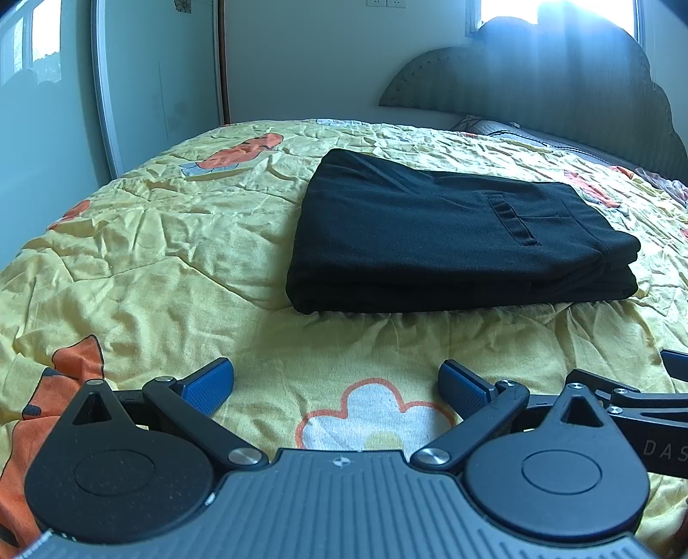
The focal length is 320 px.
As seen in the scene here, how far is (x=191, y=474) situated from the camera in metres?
0.051

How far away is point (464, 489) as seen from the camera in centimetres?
5.0

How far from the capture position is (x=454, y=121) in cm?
123.0

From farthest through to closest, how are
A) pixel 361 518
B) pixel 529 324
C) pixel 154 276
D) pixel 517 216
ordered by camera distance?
pixel 517 216 → pixel 154 276 → pixel 529 324 → pixel 361 518

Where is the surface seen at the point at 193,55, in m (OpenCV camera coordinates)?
(-0.597, -0.943, 0.943)

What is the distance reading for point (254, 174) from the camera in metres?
0.354

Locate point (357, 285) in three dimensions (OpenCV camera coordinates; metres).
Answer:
(0.009, -0.001, 0.168)

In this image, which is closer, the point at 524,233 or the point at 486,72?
the point at 524,233

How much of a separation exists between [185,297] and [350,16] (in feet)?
4.719

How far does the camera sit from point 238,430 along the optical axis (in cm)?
12.2

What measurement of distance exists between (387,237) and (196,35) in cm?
138.7

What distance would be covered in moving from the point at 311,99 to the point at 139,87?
2.560 ft

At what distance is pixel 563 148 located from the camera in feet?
3.077

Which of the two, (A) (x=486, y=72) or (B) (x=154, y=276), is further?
(A) (x=486, y=72)

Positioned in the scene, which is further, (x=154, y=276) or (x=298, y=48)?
(x=298, y=48)

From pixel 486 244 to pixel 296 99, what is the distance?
139.8 cm

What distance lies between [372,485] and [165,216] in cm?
29.4

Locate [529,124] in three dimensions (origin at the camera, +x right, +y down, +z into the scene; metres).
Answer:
(0.867, -0.753, 1.147)

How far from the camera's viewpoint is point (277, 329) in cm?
17.0

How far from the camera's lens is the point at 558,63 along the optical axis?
92.7cm

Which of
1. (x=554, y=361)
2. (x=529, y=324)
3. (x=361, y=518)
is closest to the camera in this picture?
(x=361, y=518)

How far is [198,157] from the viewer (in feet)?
1.367

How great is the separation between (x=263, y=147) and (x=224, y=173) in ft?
0.447
